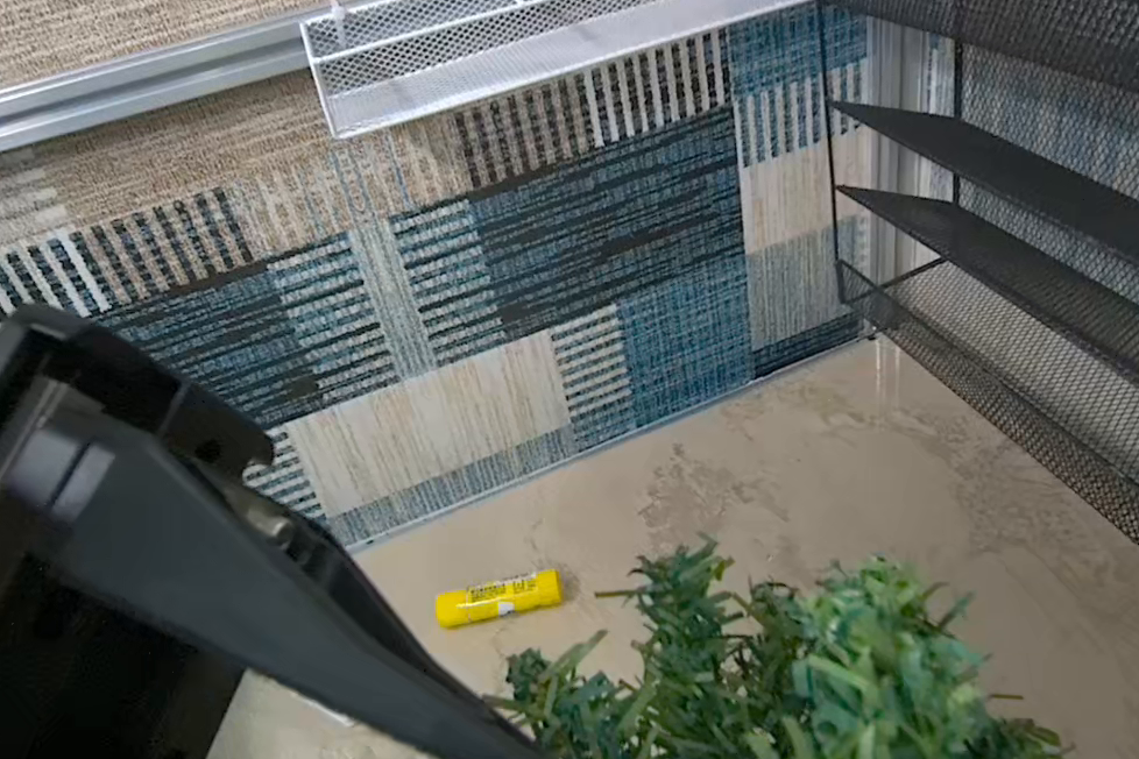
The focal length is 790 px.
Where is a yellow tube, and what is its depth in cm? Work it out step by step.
Pixel: (502, 597)
Edges: (433, 614), (565, 585)
Size in pixels = sqrt((565 - 433)**2 + (614 - 585)**2) = 135 px
Physical size ~ 10.6 cm
Depth = focal length * physical size / size in pixels = 790 * 10.6 / 135 = 62.0 cm
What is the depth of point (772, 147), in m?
0.744
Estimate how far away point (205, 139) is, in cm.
58.0
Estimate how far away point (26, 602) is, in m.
0.113
